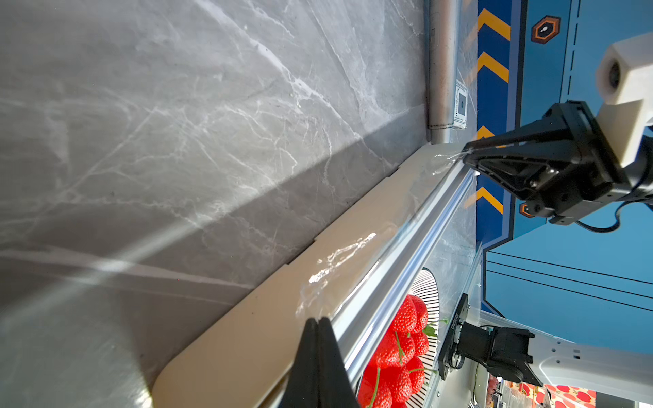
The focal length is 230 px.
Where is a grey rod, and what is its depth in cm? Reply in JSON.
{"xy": [440, 70], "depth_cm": 29.5}
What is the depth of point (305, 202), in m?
0.17
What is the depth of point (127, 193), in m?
0.10
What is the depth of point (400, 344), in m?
0.23
